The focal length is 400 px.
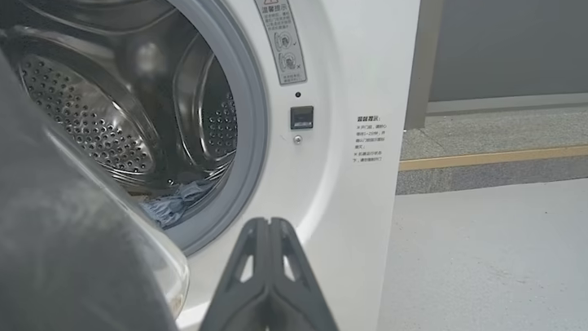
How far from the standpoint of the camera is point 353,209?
444 mm

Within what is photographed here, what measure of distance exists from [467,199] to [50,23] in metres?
1.20

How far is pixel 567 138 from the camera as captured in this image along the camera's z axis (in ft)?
4.66

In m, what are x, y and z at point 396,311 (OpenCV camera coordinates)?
(0.225, 0.322, 0.848)

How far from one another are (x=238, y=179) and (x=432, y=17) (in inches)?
48.00

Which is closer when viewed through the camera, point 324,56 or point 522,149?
point 324,56

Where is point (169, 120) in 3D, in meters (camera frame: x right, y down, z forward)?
(-0.252, -0.090, 0.816)

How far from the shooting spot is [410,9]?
367 millimetres

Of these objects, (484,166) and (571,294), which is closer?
(571,294)

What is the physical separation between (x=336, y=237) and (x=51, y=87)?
648 mm

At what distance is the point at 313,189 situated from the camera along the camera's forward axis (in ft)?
1.46

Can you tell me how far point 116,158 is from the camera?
32.61 inches

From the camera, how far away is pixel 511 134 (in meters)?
1.46

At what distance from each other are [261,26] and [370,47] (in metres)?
0.10

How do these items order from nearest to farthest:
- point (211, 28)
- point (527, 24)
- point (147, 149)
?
1. point (211, 28)
2. point (147, 149)
3. point (527, 24)

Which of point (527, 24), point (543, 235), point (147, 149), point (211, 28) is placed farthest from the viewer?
point (527, 24)

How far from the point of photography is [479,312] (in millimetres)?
851

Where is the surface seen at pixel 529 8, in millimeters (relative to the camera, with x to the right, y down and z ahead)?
(865, -573, 1531)

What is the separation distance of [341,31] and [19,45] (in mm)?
665

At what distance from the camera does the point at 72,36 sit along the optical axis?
73.2 centimetres

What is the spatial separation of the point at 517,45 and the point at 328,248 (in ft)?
4.91

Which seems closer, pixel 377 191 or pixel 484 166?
pixel 377 191

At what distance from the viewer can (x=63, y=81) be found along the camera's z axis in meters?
0.77
